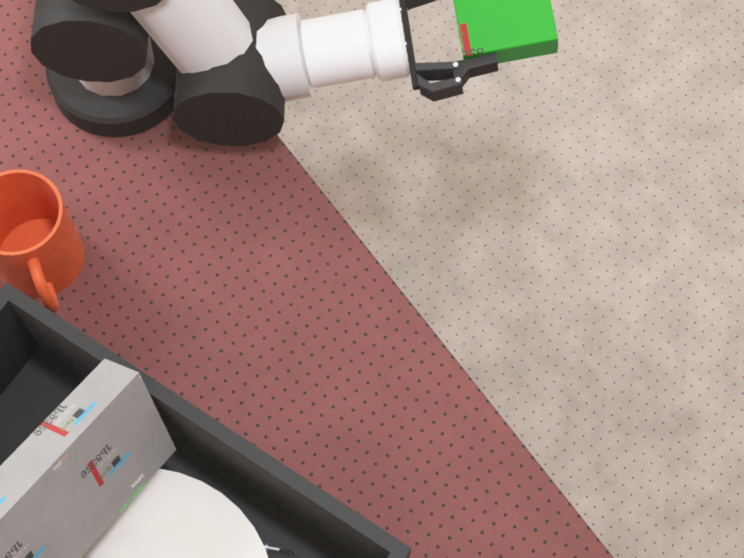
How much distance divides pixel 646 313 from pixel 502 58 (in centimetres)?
88.2

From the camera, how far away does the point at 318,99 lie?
2.099 m

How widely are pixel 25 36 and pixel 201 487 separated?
0.522 m

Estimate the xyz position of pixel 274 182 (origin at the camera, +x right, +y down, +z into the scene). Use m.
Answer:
(-0.094, -0.093, 1.247)

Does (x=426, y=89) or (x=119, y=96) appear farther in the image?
(x=119, y=96)

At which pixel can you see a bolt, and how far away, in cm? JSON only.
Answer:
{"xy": [279, 549], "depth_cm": 110.7}

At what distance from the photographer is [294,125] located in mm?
2080

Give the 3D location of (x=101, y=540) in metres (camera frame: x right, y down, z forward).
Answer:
(-0.221, 0.213, 1.052)

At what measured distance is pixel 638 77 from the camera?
83.71 inches

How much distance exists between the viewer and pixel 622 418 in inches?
75.08

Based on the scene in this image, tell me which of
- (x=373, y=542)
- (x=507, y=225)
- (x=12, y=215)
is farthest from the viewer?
(x=507, y=225)

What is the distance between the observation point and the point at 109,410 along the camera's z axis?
1000 mm

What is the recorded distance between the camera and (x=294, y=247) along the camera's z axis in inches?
48.09

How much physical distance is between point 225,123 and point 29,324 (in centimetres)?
25.6

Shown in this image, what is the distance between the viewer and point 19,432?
114.6 centimetres

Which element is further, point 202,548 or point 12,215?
point 12,215

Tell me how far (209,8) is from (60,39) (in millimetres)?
132

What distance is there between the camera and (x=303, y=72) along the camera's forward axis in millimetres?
1167
